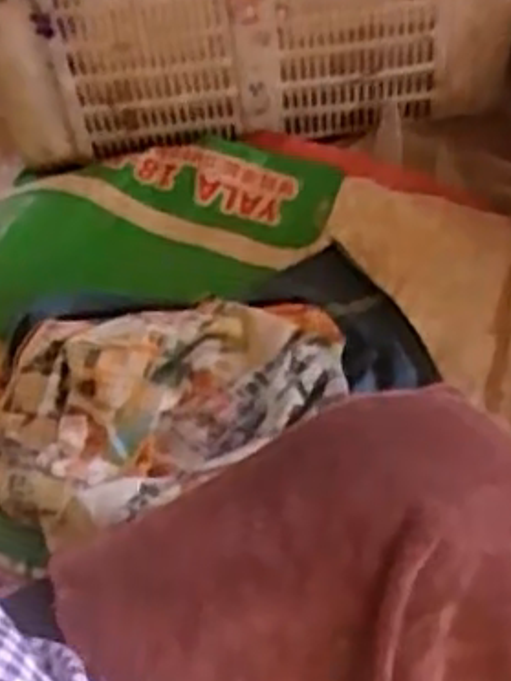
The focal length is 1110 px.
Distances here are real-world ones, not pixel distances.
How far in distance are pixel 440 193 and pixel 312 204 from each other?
14.7 centimetres

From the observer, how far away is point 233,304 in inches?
42.20

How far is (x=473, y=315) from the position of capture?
1.119 meters

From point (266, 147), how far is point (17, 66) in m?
0.314

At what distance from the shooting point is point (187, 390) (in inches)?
39.80

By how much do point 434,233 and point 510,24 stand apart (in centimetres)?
27.9

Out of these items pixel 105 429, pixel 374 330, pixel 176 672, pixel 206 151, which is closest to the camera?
pixel 176 672

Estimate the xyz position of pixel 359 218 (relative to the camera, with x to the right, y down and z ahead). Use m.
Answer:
(0.116, -0.136, 1.229)

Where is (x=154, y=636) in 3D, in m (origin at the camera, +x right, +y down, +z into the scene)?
(-0.042, 0.122, 0.478)

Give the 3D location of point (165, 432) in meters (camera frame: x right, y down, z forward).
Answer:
(-0.081, 0.082, 1.008)

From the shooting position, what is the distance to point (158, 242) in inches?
49.02

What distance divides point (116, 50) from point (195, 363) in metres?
0.359

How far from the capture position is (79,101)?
1.217 m

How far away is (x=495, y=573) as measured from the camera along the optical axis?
0.483m

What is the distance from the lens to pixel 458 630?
490 millimetres

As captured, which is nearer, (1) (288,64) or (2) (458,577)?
(2) (458,577)

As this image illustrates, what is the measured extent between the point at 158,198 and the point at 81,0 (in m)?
0.257

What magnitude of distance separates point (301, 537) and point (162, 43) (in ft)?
2.573

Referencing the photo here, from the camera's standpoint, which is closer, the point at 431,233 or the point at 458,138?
the point at 431,233

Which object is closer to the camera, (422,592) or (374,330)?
(422,592)

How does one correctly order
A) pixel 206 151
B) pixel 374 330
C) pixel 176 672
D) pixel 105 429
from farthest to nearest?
pixel 206 151, pixel 374 330, pixel 105 429, pixel 176 672

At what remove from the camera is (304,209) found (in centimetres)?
125.7

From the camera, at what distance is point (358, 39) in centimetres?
120.7
